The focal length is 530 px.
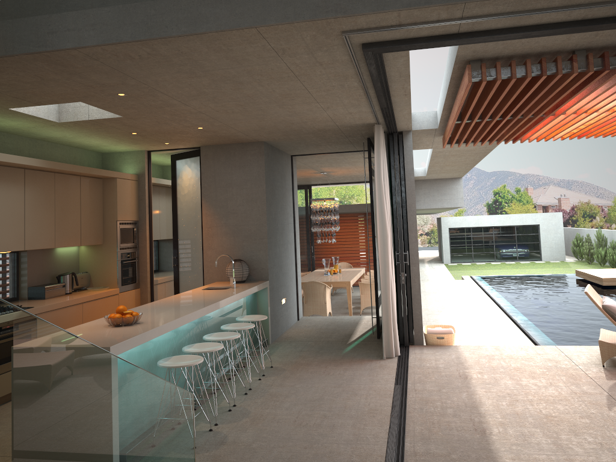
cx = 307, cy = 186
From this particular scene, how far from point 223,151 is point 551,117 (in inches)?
177

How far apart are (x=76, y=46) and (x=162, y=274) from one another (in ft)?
21.7

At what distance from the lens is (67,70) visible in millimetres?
4083

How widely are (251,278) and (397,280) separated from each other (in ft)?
6.95

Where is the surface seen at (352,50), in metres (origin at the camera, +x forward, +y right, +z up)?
(3.84, 0.32, 0.98)

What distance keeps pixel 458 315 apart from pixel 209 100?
26.0ft

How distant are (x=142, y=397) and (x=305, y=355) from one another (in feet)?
18.4

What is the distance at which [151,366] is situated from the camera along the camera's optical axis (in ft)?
15.1

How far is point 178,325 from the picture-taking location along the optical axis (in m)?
4.77

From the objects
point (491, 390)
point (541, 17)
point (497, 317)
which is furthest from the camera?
point (497, 317)

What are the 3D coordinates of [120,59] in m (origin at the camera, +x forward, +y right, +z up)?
(3.88, -1.37, 0.92)

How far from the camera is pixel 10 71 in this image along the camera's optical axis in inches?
160

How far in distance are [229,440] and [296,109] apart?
331cm

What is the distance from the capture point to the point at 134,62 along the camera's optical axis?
395 centimetres

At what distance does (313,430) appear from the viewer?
438 cm

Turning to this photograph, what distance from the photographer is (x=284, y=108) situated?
18.8ft

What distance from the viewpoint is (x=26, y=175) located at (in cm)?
619

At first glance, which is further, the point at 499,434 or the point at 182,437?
the point at 499,434

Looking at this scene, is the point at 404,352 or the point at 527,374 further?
the point at 404,352

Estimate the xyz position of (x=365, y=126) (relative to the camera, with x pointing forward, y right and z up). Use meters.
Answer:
(6.98, 0.75, 0.79)

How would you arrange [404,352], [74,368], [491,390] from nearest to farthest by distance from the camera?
1. [74,368]
2. [491,390]
3. [404,352]

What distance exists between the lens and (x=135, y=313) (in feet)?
15.1

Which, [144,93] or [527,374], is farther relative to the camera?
[527,374]
